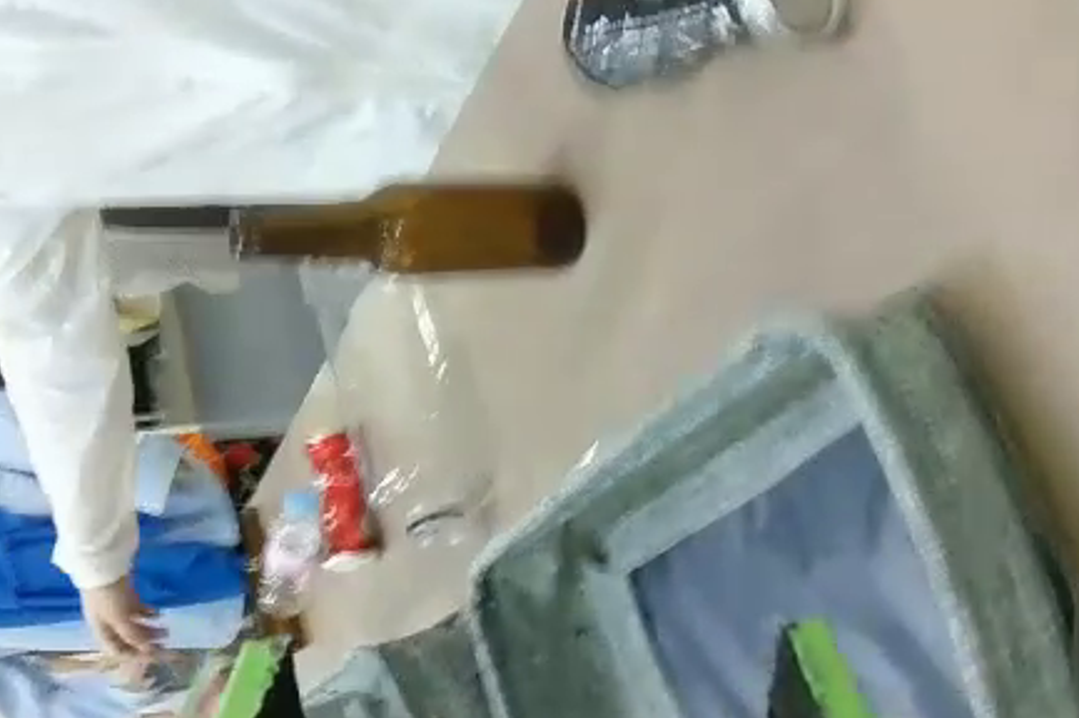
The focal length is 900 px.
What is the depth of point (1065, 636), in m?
0.235
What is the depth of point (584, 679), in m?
0.480
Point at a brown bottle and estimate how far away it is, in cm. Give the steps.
Position in the image: (409, 225)
Edge pixels: (408, 185), (408, 272)
Size in the image = 272 - 185 = 87 px
Real size ≈ 4.4 cm
Depth = focal length · real size / size in the image = 900 · 4.4 / 87 = 45.5 cm
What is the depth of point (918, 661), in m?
0.323
